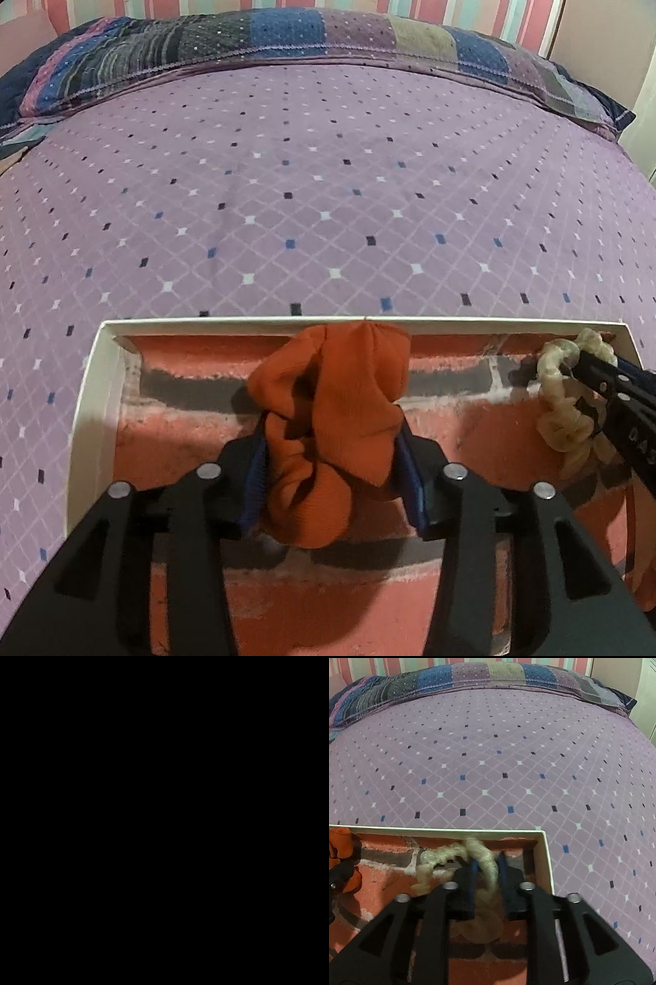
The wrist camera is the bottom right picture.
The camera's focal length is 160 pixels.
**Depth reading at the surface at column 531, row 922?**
5.7 centimeters.

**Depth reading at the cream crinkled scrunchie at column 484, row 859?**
11.2 centimeters.

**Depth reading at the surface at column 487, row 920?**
10.3 centimeters.

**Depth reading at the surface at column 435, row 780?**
18.9 centimeters.

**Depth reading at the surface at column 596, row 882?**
13.0 centimeters.

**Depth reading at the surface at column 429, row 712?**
33.8 centimeters.

